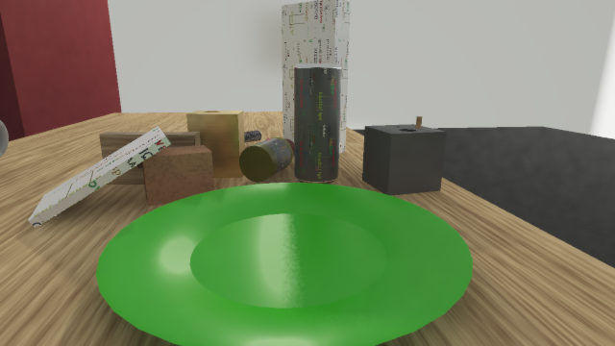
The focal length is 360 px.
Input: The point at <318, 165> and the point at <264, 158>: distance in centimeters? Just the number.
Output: 6.3
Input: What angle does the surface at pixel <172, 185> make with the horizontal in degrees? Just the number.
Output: 90
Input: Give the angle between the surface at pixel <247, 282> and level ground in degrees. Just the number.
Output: 0
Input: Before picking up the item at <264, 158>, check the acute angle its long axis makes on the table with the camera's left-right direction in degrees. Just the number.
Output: 71
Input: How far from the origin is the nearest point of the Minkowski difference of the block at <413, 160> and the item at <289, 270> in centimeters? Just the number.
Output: 4.5
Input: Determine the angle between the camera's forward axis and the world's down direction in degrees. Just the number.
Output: 75
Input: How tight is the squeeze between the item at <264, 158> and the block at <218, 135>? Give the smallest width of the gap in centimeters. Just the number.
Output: 0.5
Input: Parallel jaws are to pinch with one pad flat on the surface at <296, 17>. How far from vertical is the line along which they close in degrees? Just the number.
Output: 90
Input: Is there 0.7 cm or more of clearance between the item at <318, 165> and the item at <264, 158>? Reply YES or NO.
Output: YES.
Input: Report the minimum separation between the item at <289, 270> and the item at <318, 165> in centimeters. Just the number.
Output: 4.8
